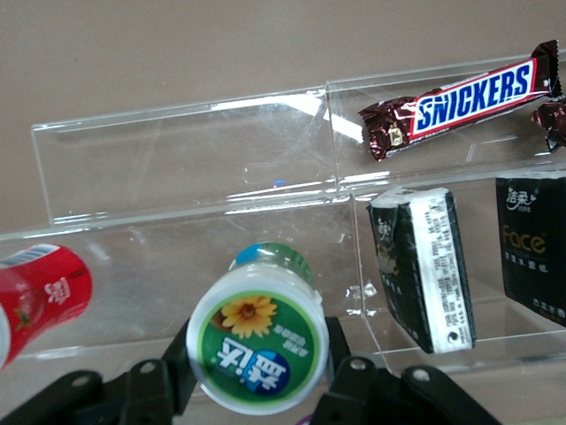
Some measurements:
how far between the spot at pixel (277, 245) and the spot at pixel (370, 112)
Report lengths in millimetres.
124 mm.
Check whether the spot at pixel (451, 182) lies at a greater depth than the spot at pixel (277, 245).
Yes.
Find the distance between the spot at pixel (103, 42) and the camera. Report lengths in millimetres.
284 mm.
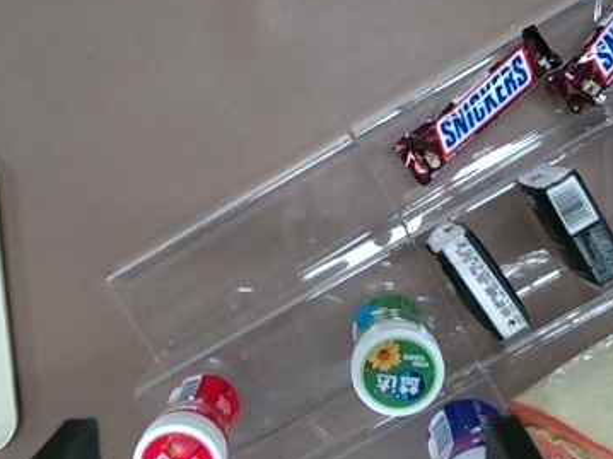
how far between the spot at pixel (591, 36) and the spot at pixel (204, 145)
Report lengths in millimetres.
313 mm.
Check whether the spot at pixel (608, 430) lies at a greater depth than the spot at pixel (128, 45).
No.
Find the distance between the spot at pixel (591, 36) and the camera. Report lengths in millimetres.
467 mm.
